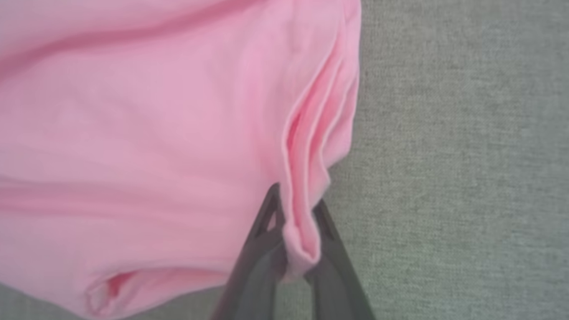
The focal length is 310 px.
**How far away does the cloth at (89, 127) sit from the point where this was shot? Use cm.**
13.6

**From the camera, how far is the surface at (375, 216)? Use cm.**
12.2

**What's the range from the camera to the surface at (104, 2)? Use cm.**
14.1

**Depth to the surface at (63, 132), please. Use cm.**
13.7

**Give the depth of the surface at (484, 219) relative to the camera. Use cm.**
11.7

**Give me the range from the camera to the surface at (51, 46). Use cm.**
14.4

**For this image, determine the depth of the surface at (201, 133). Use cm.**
12.7

